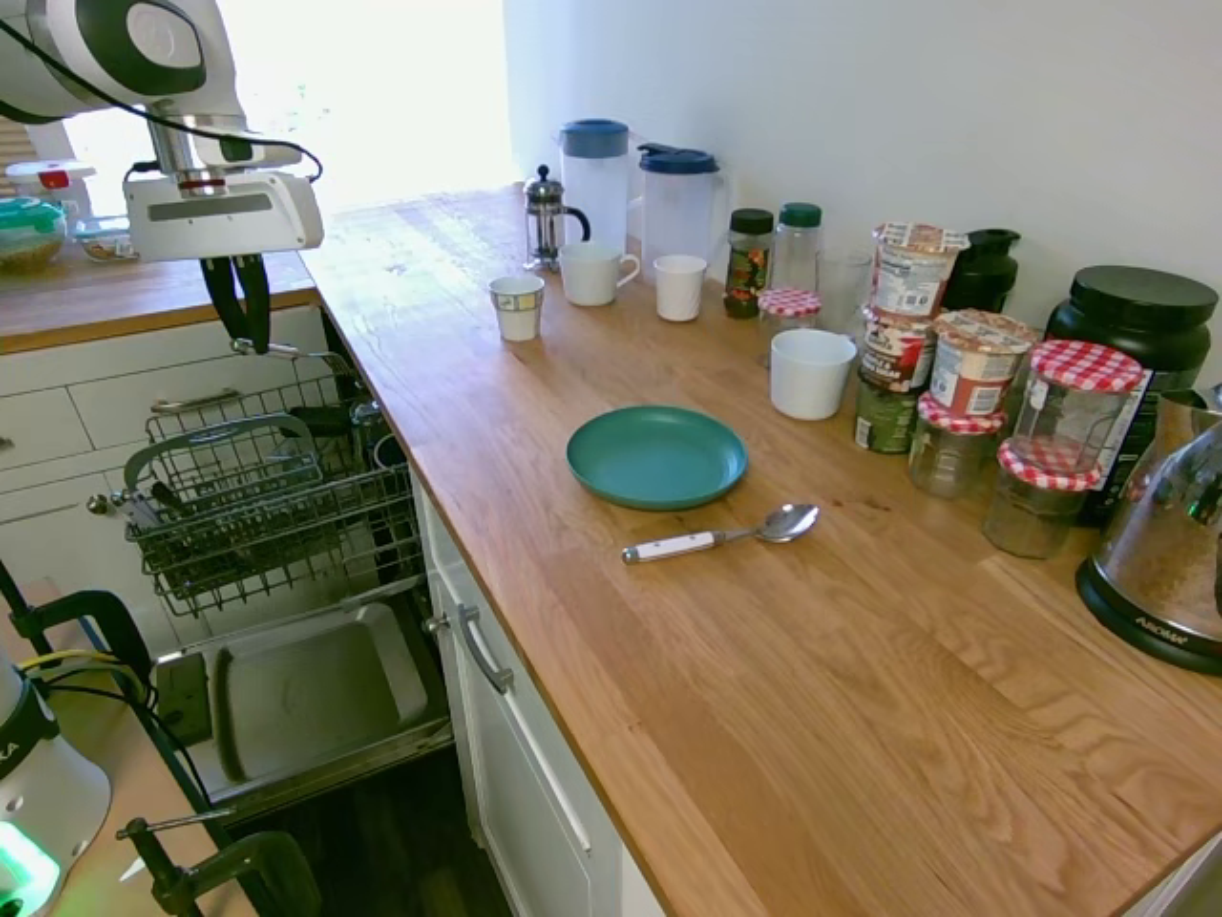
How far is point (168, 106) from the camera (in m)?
0.666
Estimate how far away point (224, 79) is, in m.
0.690
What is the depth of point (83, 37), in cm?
56.8
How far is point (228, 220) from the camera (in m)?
0.720
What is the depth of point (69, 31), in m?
0.568
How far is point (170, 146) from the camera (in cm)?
68.0
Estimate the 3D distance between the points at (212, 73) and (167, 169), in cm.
9.7
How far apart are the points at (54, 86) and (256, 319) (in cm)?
24.2
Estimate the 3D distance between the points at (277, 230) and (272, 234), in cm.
0.8
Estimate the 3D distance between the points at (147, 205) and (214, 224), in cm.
7.8
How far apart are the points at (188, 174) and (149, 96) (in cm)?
9.2
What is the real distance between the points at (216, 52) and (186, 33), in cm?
5.0
